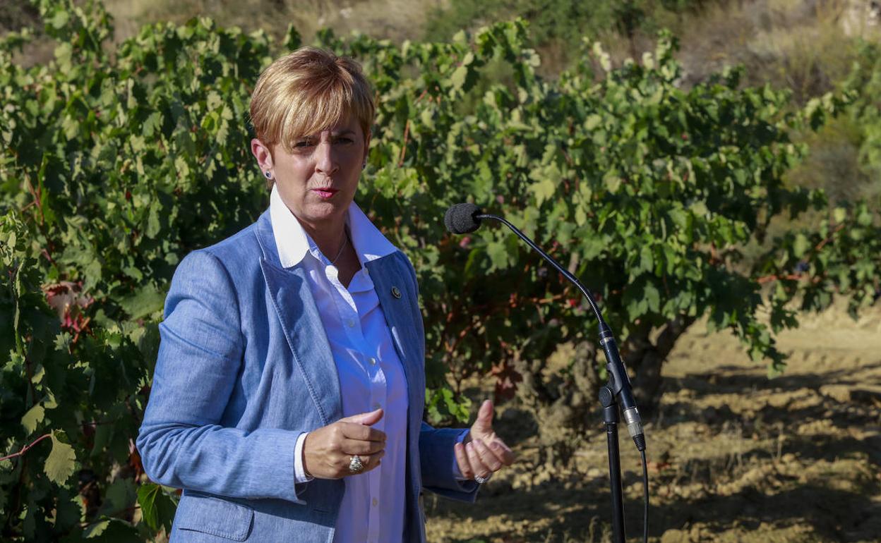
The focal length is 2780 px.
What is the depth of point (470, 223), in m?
3.73
